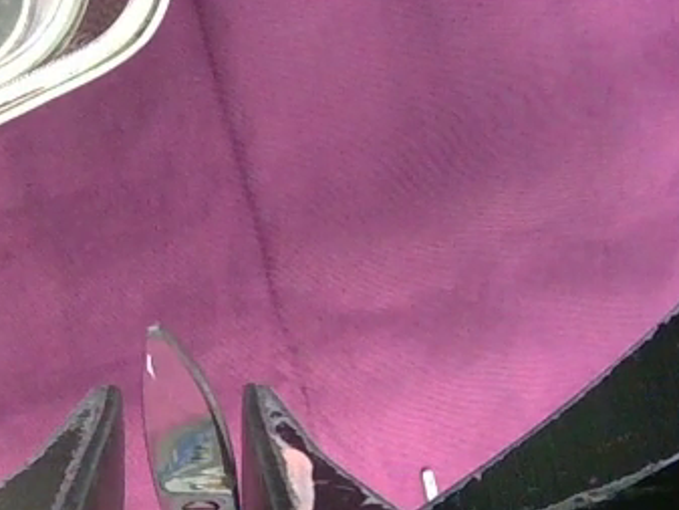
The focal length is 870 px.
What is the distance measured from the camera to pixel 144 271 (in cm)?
24.5

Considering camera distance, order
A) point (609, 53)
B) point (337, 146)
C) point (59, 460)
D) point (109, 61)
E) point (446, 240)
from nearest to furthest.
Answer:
point (59, 460)
point (109, 61)
point (337, 146)
point (446, 240)
point (609, 53)

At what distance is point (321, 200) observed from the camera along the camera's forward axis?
10.54 inches

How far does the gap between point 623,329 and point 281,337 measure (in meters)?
0.130

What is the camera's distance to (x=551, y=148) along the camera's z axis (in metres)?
0.304

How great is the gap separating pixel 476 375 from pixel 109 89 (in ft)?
0.498

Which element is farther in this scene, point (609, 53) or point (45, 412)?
point (609, 53)

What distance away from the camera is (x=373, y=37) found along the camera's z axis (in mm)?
271

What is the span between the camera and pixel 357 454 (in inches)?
11.09

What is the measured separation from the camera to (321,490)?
98 mm

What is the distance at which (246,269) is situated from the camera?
0.259 meters

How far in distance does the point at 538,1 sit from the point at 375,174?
0.079 meters

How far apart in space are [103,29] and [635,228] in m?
0.214

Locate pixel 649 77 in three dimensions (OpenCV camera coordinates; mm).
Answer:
(103, -60, 319)

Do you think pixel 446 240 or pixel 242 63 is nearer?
pixel 242 63

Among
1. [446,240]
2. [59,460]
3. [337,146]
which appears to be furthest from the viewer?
[446,240]

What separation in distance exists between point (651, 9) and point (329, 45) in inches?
4.73

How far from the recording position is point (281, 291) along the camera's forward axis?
26.4cm

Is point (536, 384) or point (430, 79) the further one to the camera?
point (536, 384)

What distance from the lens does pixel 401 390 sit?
0.287m

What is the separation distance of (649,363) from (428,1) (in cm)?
17.7

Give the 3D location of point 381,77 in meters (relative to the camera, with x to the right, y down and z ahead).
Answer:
(0.012, -0.054, 0.274)

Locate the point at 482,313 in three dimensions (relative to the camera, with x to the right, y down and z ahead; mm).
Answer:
(45, 20, 298)
